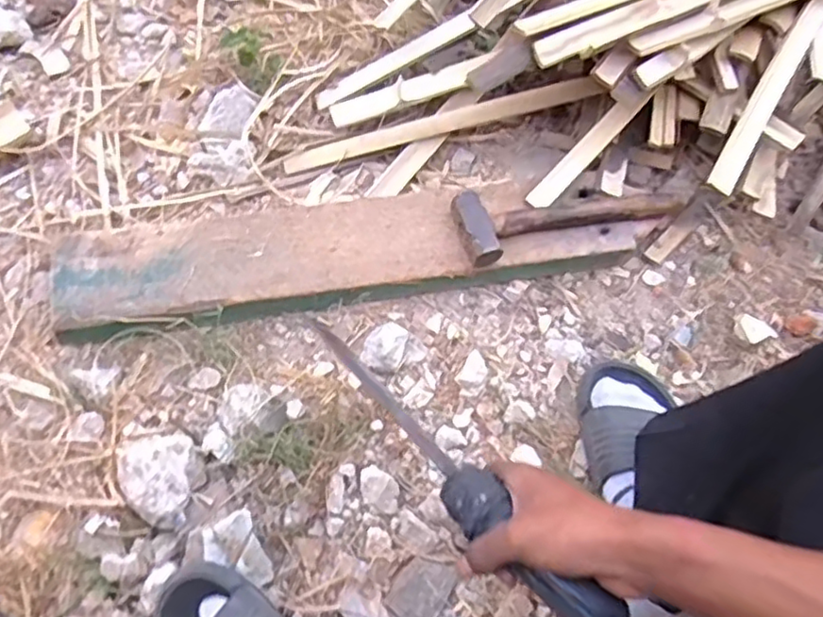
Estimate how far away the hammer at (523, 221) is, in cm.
74.4
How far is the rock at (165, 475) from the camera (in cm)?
65.6
